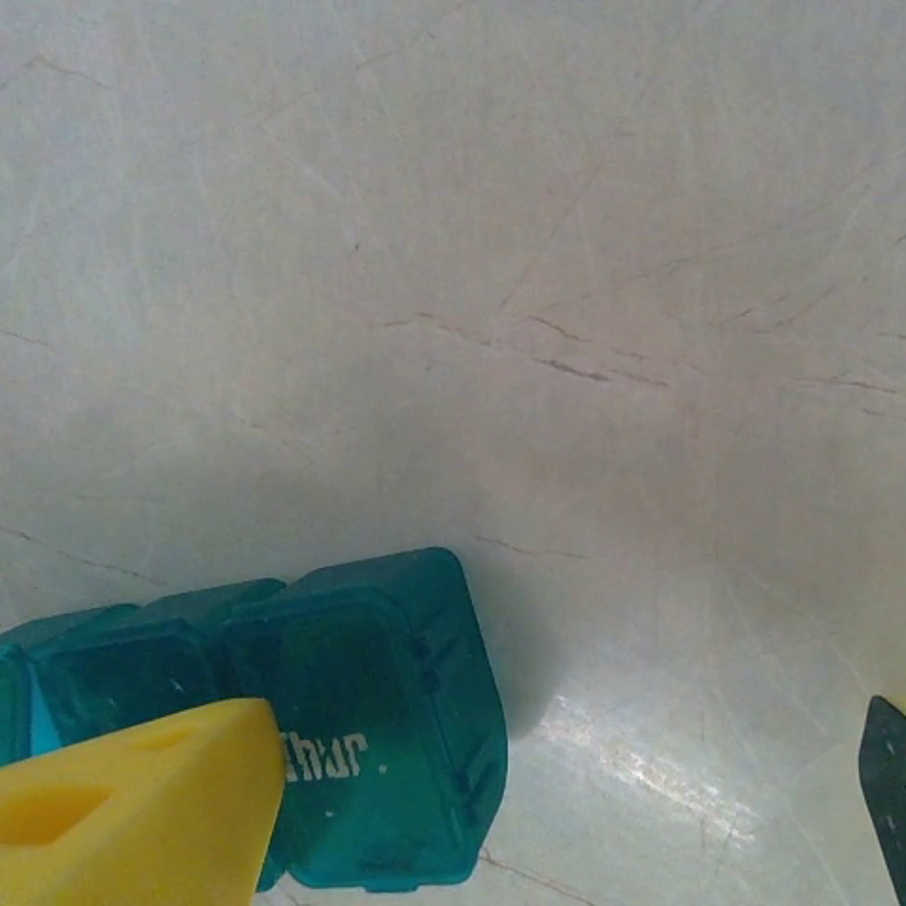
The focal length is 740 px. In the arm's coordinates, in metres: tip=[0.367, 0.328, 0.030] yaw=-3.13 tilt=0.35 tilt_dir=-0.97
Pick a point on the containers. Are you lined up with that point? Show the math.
Containers: pixel (372, 727)
Going straight down, the gripper lands at: (593, 679)
Error right in the picture ≈ -0.023 m
Error up in the picture ≈ 0.003 m
Picture right, in the arm's axes = (cos(yaw), sin(yaw)) = (cos(-3.13), sin(-3.13)) = (-1.000, -0.012)
Picture up, in the arm's axes = (-sin(yaw), cos(yaw)) = (0.012, -1.000)
Move = error right * picture right + error up * picture up = -0.023 * (-1.000, -0.012) + 0.003 * (0.012, -1.000) = (0.023, -0.003) m
New position = tip + move = (0.367, 0.328) + (0.023, -0.003) = (0.390, 0.325) m
Distance to move = sqrt(0.023^2 + (-0.003)^2) = 0.023 m
Lined up (within 0.02 m)? 0.023 >= 0.02, so no
